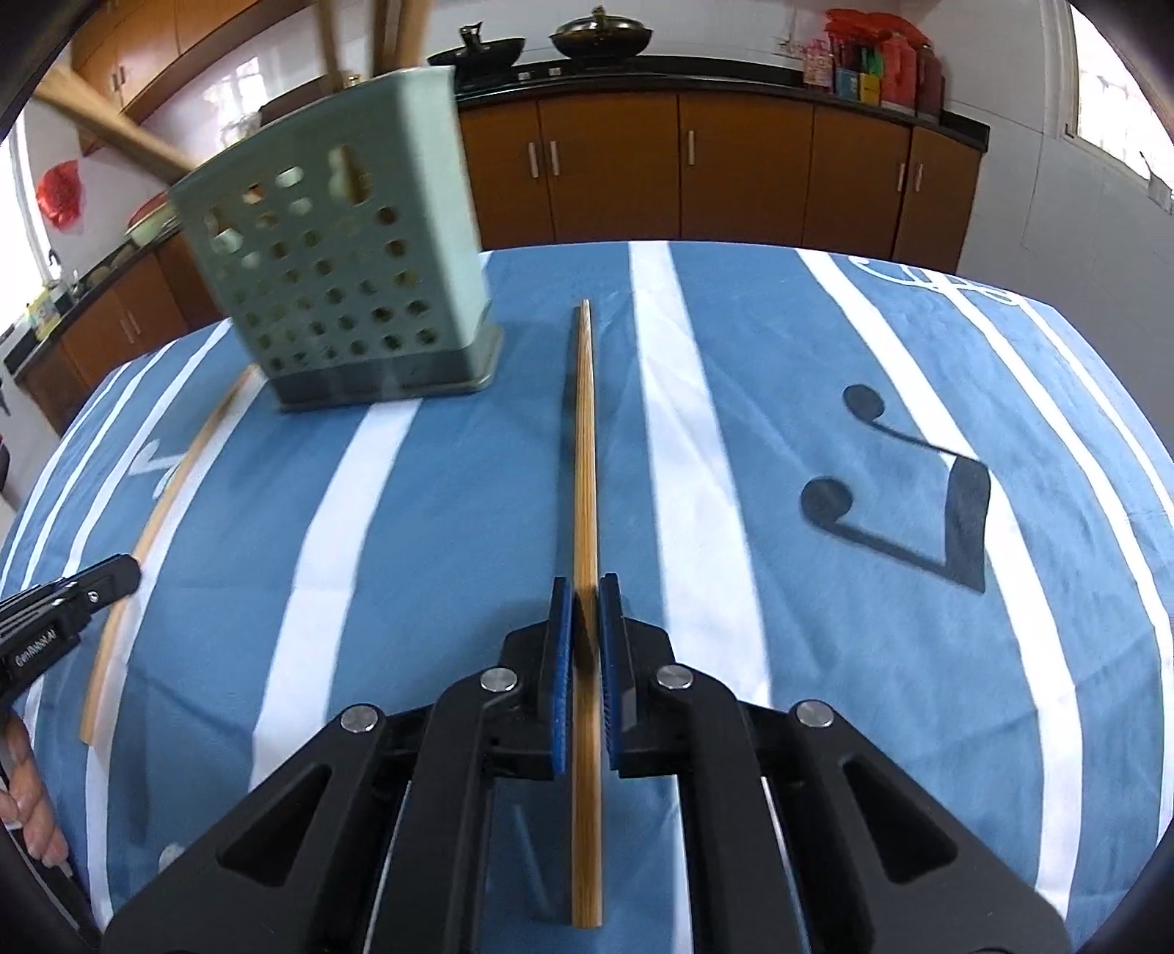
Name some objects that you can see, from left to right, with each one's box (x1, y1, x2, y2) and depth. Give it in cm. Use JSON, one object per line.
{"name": "brown wooden cabinet", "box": [460, 101, 555, 249], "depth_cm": 103.4}
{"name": "brown wooden cabinet", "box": [539, 93, 680, 242], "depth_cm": 103.3}
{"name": "brown wooden cabinet", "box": [679, 92, 813, 245], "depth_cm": 101.4}
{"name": "brown wooden cabinet", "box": [802, 106, 910, 259], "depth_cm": 99.1}

